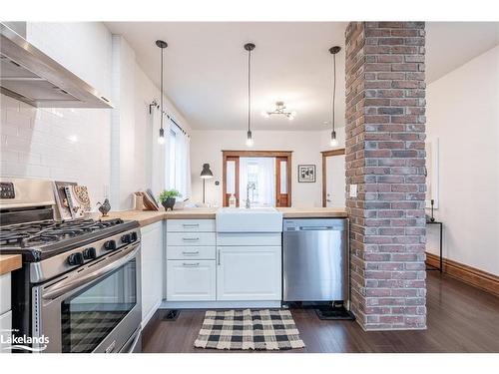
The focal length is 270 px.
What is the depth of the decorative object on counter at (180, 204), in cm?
301.2
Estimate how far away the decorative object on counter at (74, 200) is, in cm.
187.9
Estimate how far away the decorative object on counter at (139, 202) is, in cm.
289.6
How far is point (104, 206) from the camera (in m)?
2.09
